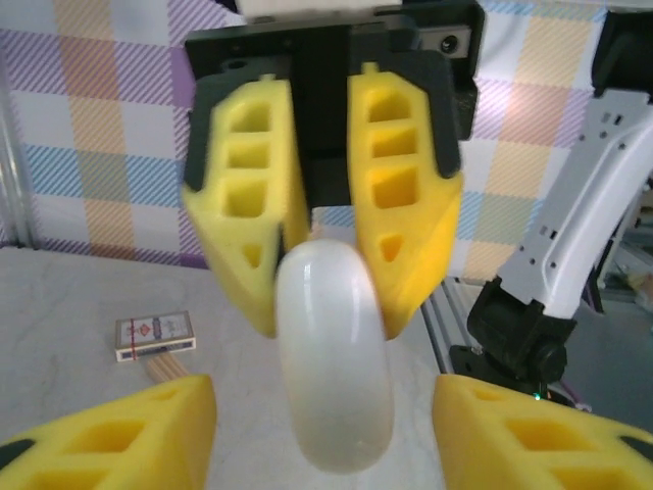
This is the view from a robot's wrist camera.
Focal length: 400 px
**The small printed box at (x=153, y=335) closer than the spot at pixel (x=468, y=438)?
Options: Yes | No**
No

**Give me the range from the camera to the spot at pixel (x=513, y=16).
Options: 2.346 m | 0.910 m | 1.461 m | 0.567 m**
0.567 m

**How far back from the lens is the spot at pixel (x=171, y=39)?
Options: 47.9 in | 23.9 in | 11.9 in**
23.9 in

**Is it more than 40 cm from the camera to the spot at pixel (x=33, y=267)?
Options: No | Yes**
Yes

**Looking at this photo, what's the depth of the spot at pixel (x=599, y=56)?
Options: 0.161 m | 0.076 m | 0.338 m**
0.338 m

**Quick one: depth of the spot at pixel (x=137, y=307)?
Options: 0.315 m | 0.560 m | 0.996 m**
0.560 m

